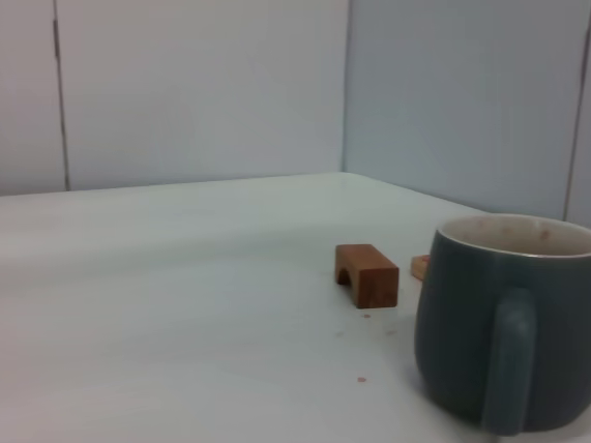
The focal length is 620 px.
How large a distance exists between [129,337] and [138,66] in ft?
1.712

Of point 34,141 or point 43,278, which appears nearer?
point 43,278

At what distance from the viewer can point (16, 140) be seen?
78.6 centimetres

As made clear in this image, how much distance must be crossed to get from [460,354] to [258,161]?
2.174 feet

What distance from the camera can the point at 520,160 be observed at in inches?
27.75

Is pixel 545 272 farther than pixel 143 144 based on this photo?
No

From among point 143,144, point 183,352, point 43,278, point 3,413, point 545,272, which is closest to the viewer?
point 545,272

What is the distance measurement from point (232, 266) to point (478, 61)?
1.317 ft

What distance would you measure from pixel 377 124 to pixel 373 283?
1.659 ft

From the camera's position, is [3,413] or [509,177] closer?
[3,413]

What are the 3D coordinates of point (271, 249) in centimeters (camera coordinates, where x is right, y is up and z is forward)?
(-2.2, -2.7, 58.1)

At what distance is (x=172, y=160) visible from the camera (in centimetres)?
87.3

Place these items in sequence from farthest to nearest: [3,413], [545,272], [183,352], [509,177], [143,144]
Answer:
1. [143,144]
2. [509,177]
3. [183,352]
4. [3,413]
5. [545,272]

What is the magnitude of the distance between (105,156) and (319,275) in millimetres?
442

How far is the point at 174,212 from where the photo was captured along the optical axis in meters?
0.713

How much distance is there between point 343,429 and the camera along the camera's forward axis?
299 millimetres

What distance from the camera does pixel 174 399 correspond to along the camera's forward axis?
12.65 inches

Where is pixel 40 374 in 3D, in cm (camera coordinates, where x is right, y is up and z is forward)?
(-13.9, -8.3, 34.3)

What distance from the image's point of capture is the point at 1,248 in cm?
56.3

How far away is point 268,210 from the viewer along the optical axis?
73.6 centimetres

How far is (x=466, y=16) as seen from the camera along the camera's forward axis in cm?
74.0

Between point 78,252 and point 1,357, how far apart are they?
206 millimetres

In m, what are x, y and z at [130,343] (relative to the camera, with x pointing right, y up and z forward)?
(-0.100, -0.074, 0.382)
